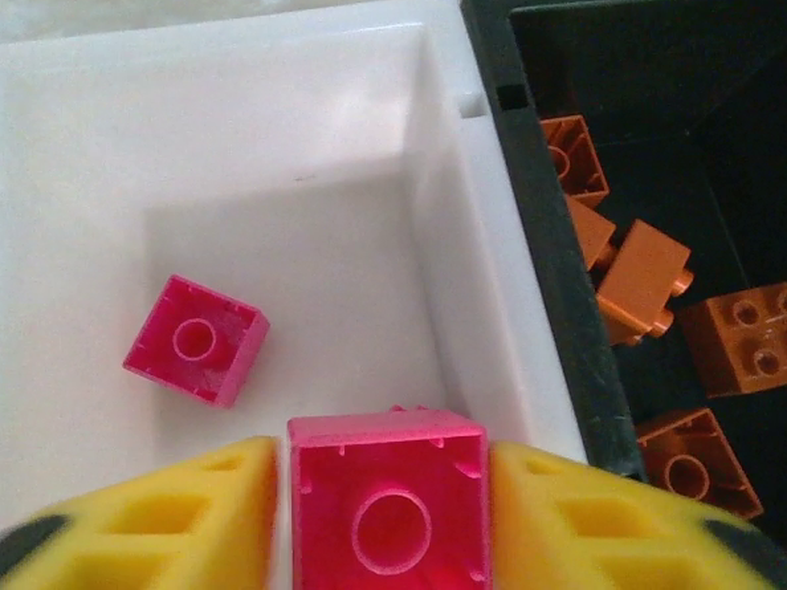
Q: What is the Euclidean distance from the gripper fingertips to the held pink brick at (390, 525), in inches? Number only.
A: 0.4
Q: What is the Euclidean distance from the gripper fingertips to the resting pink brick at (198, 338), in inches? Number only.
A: 3.5
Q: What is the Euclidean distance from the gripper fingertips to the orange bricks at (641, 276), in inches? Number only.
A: 4.3
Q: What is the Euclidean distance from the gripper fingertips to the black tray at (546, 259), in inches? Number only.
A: 2.2
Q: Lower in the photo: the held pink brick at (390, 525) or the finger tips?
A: the held pink brick at (390, 525)
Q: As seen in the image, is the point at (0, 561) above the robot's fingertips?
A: no
